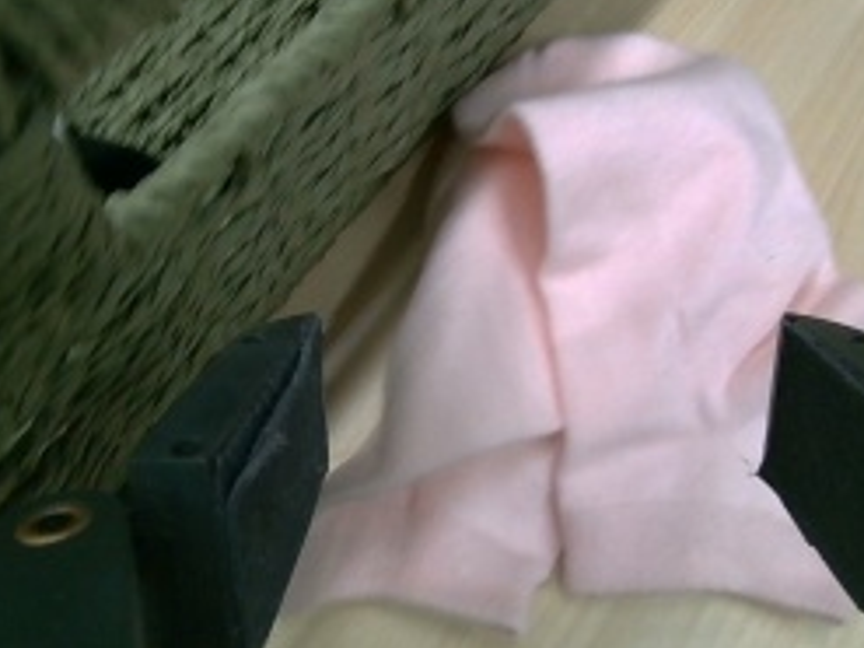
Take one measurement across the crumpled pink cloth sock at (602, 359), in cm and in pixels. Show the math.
Actual size ≈ 14.1 cm
Edges: (571, 589), (646, 37)
Size in the image = √((646 − 571)² + (589 − 37)²) = 557 px
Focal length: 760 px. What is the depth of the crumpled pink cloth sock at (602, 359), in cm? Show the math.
Distance = focal length × actual size / size in the image = 760 × 14.1 / 557 = 19.2 cm
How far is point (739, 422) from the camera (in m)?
0.186
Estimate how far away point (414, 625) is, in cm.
15.7
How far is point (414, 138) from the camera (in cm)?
18.0
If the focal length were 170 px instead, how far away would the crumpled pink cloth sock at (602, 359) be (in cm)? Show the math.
Distance = focal length × actual size / size in the image = 170 × 14.1 / 557 = 4.3 cm
